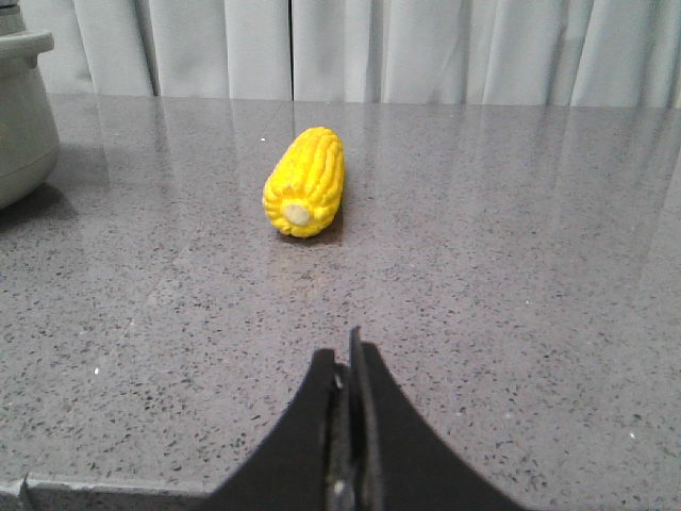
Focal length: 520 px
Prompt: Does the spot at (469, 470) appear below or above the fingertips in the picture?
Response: Below.

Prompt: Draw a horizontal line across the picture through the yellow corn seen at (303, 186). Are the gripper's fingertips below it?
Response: Yes.

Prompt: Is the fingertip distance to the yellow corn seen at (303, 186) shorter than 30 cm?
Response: Yes.

